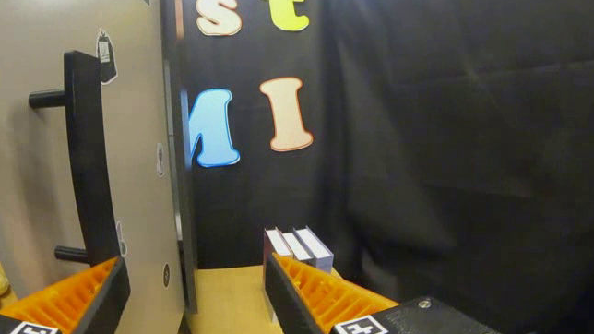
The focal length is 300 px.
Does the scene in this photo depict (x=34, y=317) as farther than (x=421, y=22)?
No

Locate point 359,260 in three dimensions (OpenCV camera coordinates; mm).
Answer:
(280, 439, 1191)

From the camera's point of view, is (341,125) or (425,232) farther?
(341,125)

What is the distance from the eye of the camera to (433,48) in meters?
0.841

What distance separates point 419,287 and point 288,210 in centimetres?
61.5

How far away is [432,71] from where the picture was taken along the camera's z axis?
86.7 centimetres

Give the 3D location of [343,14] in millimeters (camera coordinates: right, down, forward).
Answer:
(252, -730, 1156)

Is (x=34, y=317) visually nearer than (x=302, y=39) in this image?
Yes

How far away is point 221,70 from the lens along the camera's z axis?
102.6 centimetres

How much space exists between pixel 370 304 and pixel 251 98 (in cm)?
104.2

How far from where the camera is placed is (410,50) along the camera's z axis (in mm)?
917

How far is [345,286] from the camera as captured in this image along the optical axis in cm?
12.6

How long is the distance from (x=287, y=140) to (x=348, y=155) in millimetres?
262

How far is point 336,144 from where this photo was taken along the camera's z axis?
1.210 meters

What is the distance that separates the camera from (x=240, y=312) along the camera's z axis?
0.649 m

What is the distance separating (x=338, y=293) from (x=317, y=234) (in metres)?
1.117

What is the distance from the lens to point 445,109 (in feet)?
2.807
